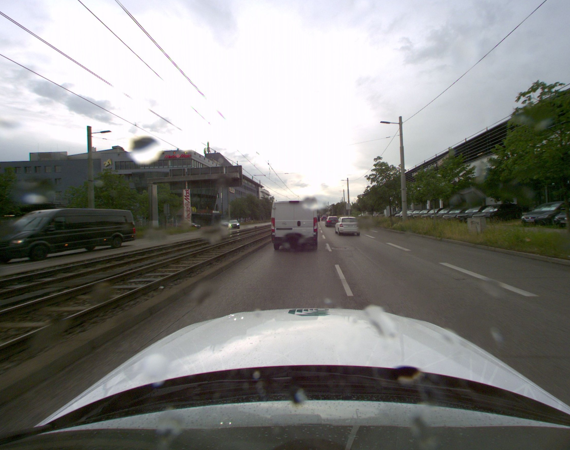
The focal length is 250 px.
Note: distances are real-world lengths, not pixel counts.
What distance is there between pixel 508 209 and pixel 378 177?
12620mm

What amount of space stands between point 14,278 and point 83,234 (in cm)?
861

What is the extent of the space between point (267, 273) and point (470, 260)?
657cm

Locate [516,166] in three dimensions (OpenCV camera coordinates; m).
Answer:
(8.64, -2.15, 8.45)

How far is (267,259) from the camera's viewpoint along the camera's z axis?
30.0 feet

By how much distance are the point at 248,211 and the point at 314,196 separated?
6810cm

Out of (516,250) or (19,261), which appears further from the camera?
(19,261)

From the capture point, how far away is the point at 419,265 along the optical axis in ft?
24.0

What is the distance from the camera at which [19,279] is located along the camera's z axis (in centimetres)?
747

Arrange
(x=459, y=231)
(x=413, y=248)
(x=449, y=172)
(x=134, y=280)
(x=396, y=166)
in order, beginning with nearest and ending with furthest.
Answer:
(x=134, y=280) < (x=413, y=248) < (x=459, y=231) < (x=396, y=166) < (x=449, y=172)

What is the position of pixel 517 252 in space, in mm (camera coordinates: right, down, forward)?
(8341, 987, 8237)

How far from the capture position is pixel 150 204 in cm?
3316

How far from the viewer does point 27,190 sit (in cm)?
2154

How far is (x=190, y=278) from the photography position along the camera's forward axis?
682cm

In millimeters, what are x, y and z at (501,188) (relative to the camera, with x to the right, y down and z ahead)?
(20011, -3290, 21103)

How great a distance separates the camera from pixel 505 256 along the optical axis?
8161 millimetres

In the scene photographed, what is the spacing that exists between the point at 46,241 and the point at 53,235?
436mm

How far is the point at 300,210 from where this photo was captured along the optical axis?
10.1 m

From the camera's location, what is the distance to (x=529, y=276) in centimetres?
553

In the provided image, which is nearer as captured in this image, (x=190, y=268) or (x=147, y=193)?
(x=190, y=268)

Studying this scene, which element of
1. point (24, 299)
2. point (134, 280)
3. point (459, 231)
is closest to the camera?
point (24, 299)

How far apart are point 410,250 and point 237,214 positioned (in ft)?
217

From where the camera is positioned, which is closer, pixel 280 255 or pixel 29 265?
pixel 280 255
